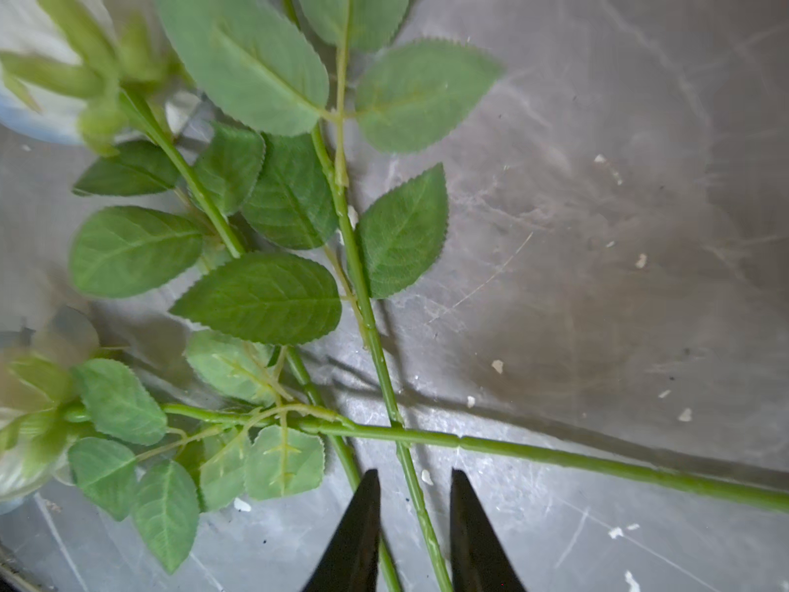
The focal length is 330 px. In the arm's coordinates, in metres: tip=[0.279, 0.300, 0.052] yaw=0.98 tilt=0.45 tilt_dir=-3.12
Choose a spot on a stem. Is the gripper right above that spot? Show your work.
Stem: pixel (414, 492)
Where the gripper would land: (439, 417)
Gap right in the image ≈ -0.009 m
Gap up in the image ≈ -0.030 m
Image right, in the arm's axes = (cos(yaw), sin(yaw)) = (cos(0.98), sin(0.98)) = (0.557, 0.830)
Image up, in the arm's axes = (-sin(yaw), cos(yaw)) = (-0.830, 0.557)
Move = gap right × image right + gap up × image up = -0.009 × (0.557, 0.830) + (-0.030) × (-0.830, 0.557) = (0.020, -0.024) m
Target = tip + move = (0.279, 0.300) + (0.020, -0.024) = (0.299, 0.276) m
Length of the move = √(0.020² + (-0.024)²) = 0.031 m
Lined up (within 0.02 m)? 0.031 ≥ 0.02, so no
